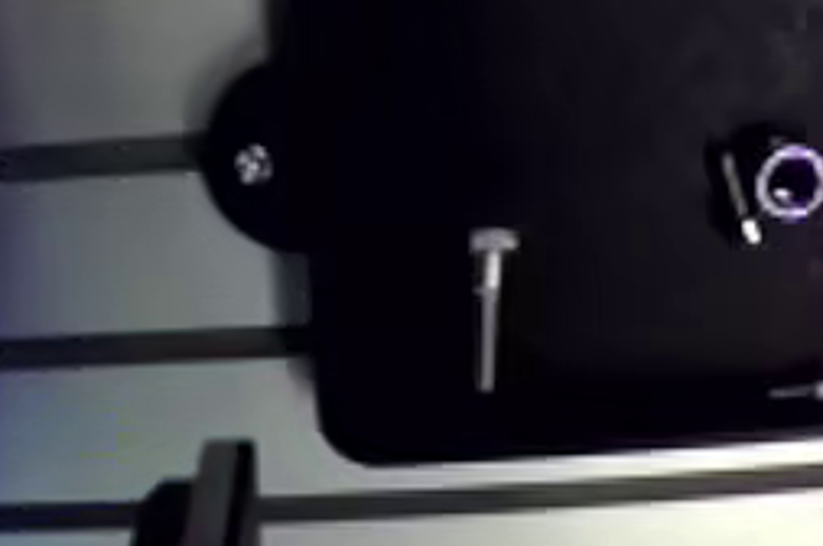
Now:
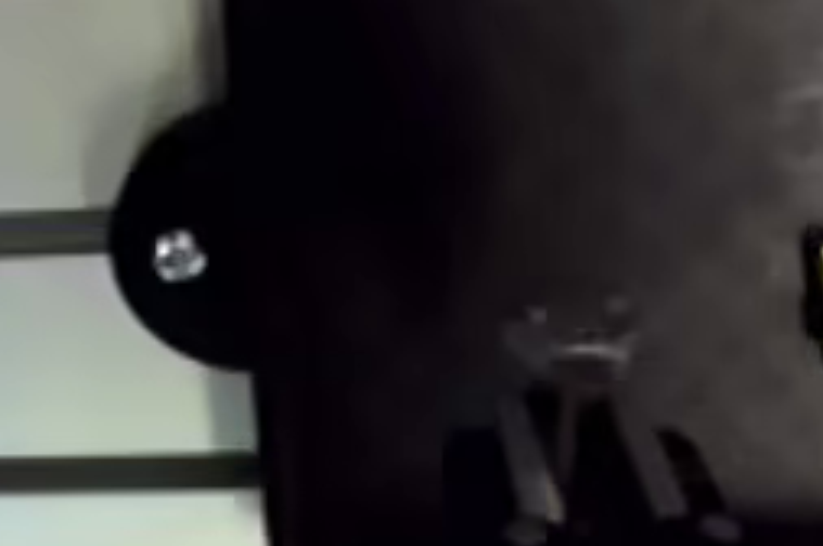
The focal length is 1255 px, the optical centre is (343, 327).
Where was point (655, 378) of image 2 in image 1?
[602, 259]
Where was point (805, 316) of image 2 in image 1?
[710, 209]
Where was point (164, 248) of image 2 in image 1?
[243, 159]
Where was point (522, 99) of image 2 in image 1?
[496, 50]
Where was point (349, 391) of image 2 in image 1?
[375, 270]
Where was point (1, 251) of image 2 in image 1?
[115, 171]
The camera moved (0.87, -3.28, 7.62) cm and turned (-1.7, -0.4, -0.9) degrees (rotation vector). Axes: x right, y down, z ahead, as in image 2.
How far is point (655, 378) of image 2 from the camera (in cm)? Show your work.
Match in image 1: (602, 259)
Lens distortion: small
Corrected for the turn = (602, 259) rotated by (1.7, 0.4, 0.9) degrees = (613, 226)
Parallax in y = 226 − 378 = -152 px
Pixels from centre = 226 − 327 = -101 px
Depth = (focal length × move down − pixels from centre × move ahead) / parallax = (1255 × (-3.28) − (-101) × 7.62) / (-152) = (-4116.4 − (-769.62)) / (-152) = -3346.78 / (-152) = 22.0 cm
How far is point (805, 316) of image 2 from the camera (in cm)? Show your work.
Match in image 1: (710, 209)
Lens distortion: too large to triangulate
Depth ≈ 21.0 cm
